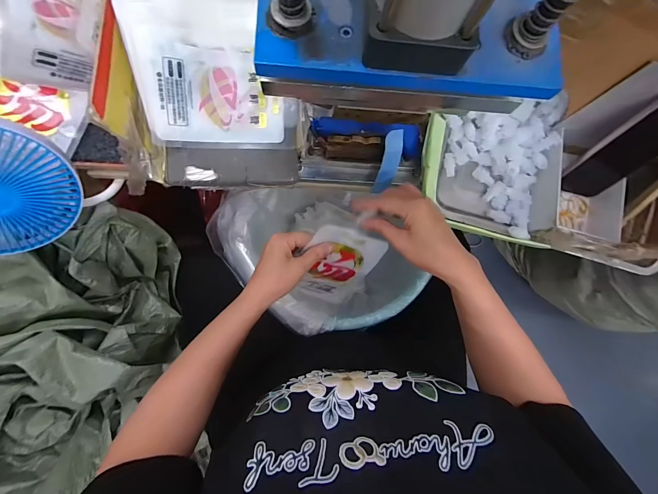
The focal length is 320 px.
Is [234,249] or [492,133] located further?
[234,249]

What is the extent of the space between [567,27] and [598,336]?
1337 millimetres

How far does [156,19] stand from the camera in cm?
37.9

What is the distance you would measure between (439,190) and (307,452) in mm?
370

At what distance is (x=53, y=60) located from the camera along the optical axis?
0.368 m

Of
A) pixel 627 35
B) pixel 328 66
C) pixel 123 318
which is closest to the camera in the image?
pixel 328 66

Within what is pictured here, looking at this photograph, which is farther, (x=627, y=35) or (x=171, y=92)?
(x=171, y=92)

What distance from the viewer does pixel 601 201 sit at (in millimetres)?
460

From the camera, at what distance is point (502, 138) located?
444mm

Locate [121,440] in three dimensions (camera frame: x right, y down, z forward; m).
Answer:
(-0.207, 0.193, 0.317)

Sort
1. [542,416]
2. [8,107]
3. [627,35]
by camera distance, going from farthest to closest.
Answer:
[8,107]
[542,416]
[627,35]

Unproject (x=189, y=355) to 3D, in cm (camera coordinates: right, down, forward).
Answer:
(-15.3, 11.8, 34.7)

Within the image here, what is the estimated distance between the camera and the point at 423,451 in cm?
24.8

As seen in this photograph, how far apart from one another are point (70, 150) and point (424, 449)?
1.781ft

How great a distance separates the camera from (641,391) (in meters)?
1.236

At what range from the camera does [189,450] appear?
1.103 feet

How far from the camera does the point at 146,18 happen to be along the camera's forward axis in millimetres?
374

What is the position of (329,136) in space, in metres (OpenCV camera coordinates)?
(0.001, -0.145, 0.417)

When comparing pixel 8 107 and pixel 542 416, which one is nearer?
pixel 542 416

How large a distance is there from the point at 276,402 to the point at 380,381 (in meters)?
0.098

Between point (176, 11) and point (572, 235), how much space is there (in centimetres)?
57.2

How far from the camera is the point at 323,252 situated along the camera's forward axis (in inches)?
16.61

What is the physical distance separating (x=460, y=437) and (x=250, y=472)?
6.49 inches
